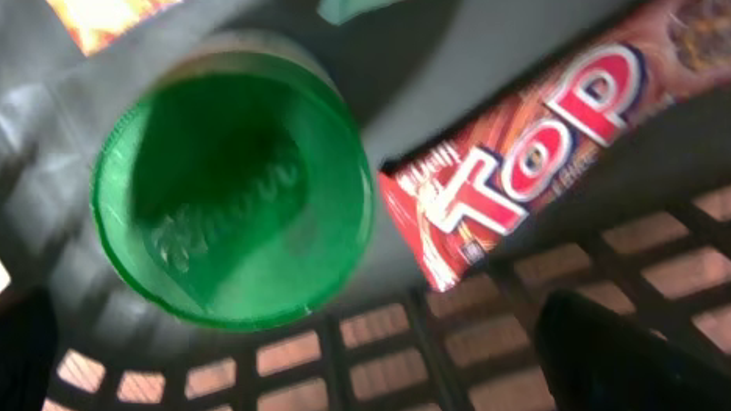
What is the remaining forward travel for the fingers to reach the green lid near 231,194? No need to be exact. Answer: 3 cm
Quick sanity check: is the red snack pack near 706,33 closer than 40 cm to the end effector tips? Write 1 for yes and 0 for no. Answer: 1
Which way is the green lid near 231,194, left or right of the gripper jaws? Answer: left
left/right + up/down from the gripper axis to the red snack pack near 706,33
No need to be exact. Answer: 14 cm to the right / 3 cm up
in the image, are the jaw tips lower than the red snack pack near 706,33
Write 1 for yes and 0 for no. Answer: 1
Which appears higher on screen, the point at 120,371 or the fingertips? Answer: the fingertips
